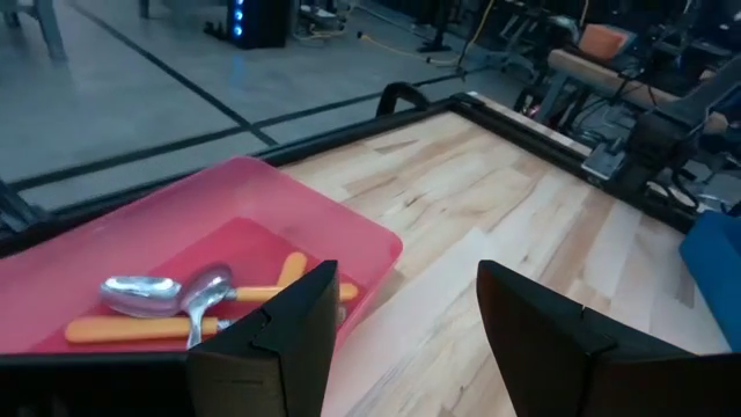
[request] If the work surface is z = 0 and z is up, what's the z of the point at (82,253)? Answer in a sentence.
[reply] It's 3.5cm up.
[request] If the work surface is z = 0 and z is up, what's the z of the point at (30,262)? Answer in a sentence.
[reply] It's 5.1cm up.
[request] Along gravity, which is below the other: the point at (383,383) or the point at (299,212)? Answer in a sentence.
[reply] It's the point at (383,383).
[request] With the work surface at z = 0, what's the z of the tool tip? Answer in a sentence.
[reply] The drop is 19.6cm.
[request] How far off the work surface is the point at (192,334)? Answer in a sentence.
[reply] It's 1.5cm up.
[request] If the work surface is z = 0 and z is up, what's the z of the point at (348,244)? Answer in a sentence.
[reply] It's 4.1cm up.
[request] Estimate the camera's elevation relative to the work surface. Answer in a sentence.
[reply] It's 27.4cm up.
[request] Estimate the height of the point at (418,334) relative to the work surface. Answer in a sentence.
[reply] Its height is 0.0cm.
